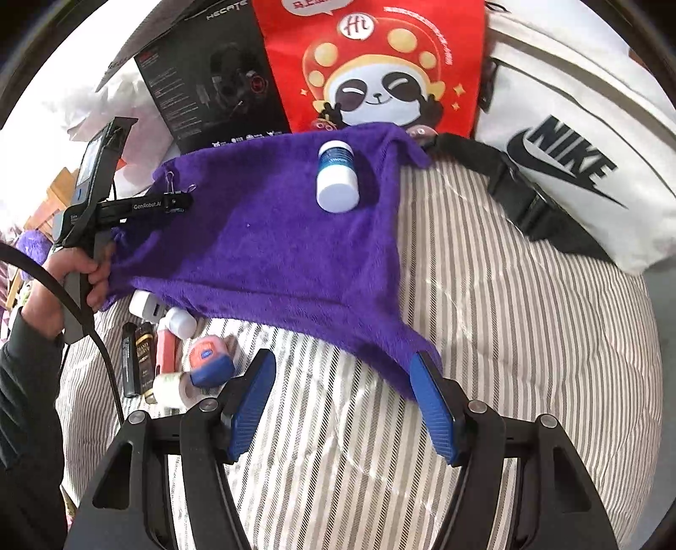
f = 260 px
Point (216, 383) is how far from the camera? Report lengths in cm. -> Approximately 16.3 cm.
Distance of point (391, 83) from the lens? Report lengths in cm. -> Its depth is about 20.7 cm.
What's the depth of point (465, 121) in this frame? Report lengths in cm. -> I'd estimate 23.0 cm.
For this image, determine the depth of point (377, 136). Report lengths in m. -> Its depth is about 0.233 m.
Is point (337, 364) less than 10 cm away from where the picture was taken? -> Nope
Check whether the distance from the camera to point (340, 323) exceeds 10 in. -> Nope
